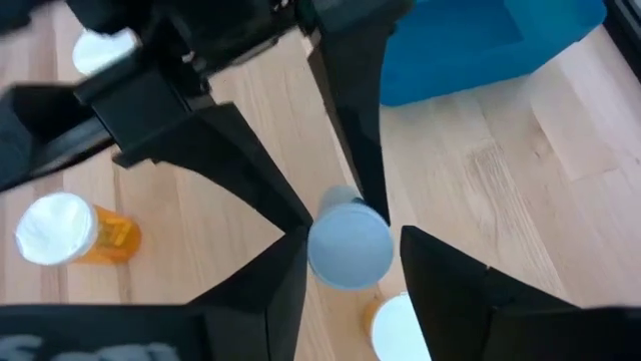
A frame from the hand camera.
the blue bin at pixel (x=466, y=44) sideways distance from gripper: 0.131 meters to the right.
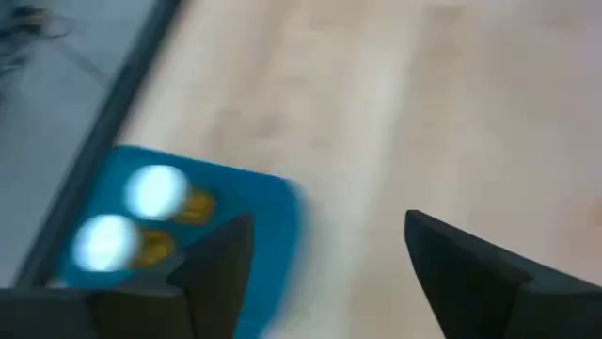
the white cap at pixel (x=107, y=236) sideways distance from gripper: 0.167 meters to the left.
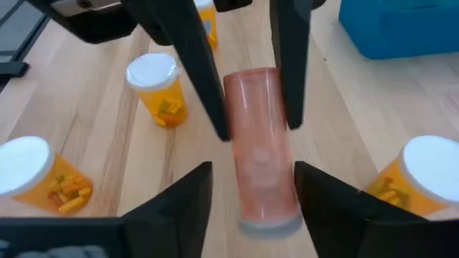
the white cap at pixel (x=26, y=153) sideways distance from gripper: 0.156 meters to the left.
